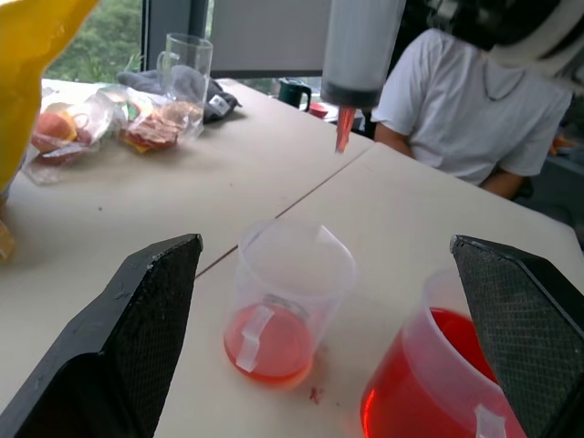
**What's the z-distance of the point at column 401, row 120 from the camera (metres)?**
0.962 metres

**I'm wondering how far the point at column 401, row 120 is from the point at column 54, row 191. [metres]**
0.845 metres

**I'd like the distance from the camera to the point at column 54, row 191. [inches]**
13.4 inches

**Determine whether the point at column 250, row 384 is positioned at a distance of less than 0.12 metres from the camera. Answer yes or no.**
no

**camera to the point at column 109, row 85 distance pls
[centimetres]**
41.4 centimetres

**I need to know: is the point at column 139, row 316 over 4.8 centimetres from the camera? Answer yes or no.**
yes

